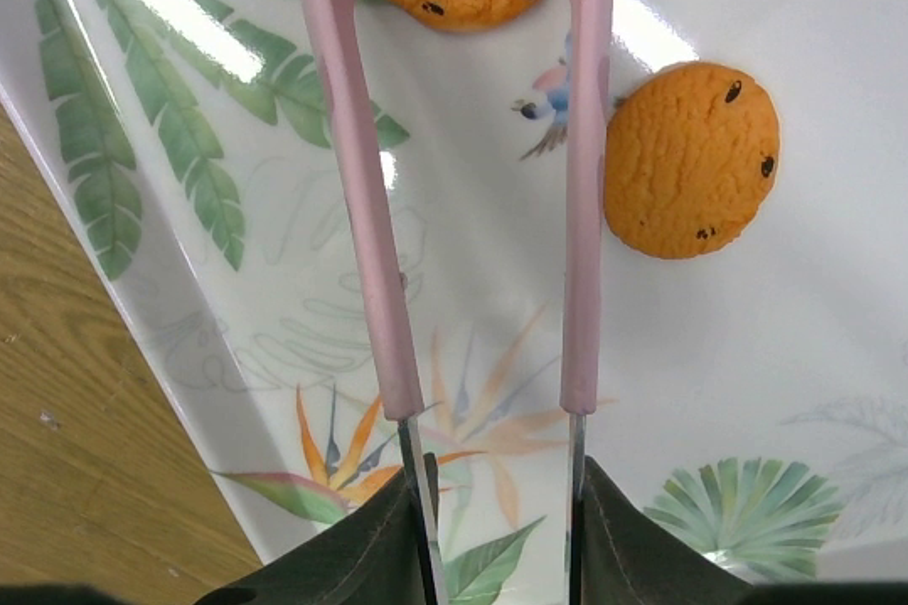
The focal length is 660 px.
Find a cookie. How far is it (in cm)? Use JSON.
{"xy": [691, 159], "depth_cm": 14.5}
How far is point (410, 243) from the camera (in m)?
0.159
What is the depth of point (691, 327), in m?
0.176
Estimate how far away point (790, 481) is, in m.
0.208
